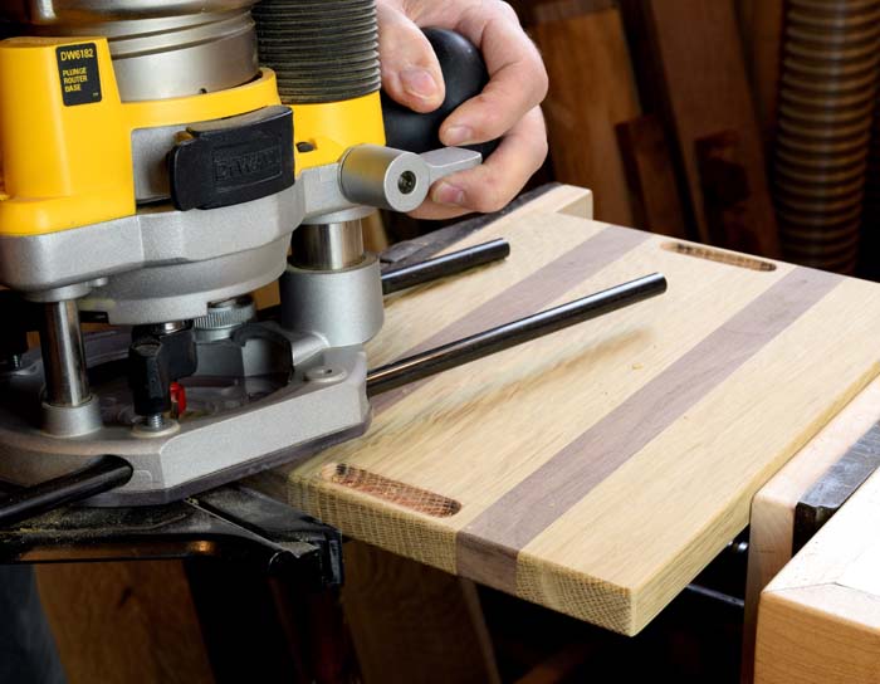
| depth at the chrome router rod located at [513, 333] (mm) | 999 |
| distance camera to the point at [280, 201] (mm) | 869 |
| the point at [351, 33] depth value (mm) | 892 |
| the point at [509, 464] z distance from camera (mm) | 942 |
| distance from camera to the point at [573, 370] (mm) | 1034 |
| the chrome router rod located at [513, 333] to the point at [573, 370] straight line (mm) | 50 |
